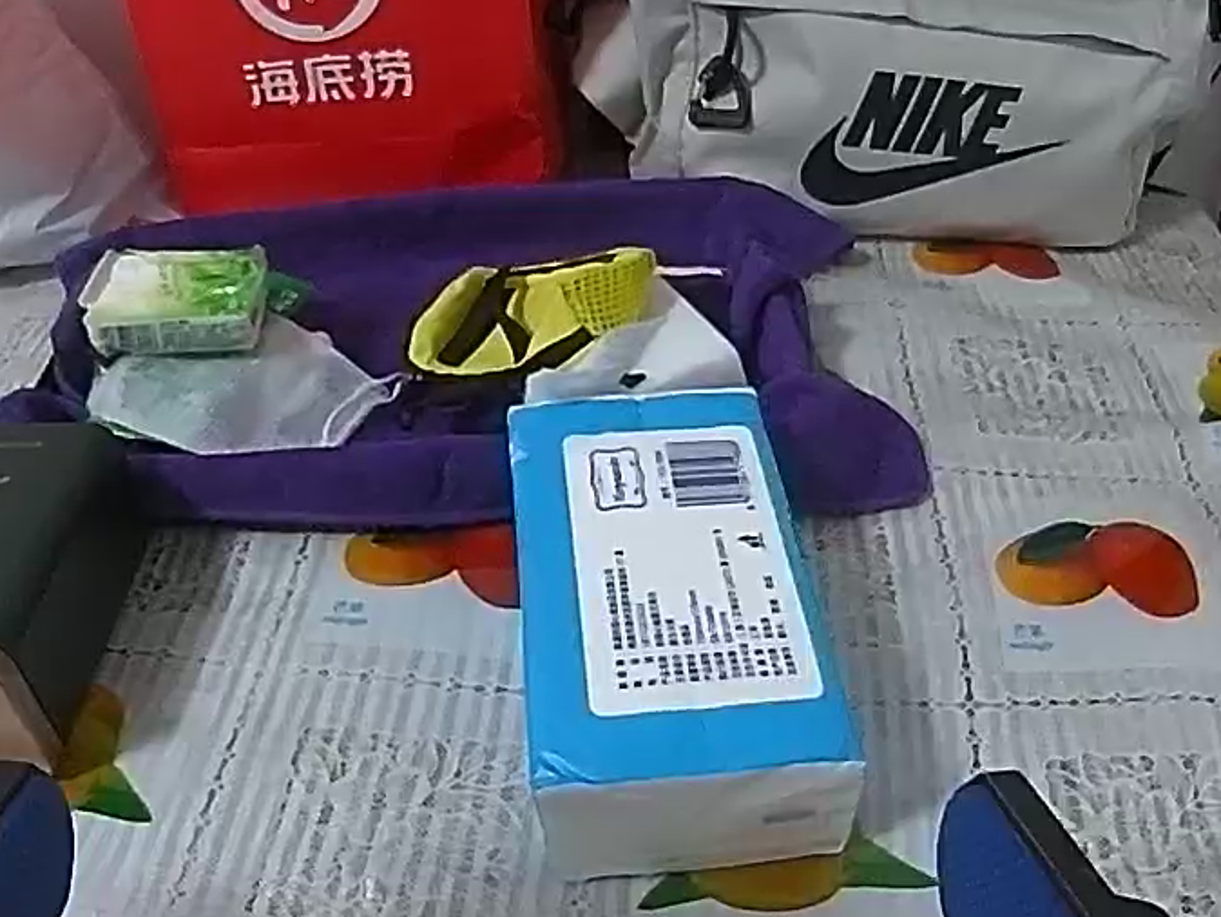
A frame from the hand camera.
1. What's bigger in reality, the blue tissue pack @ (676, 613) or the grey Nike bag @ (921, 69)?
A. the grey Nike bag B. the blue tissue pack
A. the grey Nike bag
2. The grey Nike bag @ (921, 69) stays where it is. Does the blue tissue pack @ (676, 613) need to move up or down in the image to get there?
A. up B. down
A. up
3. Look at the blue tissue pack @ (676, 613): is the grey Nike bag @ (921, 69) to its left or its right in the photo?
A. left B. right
B. right
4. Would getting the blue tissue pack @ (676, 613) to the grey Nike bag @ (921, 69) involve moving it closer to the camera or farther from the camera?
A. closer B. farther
B. farther
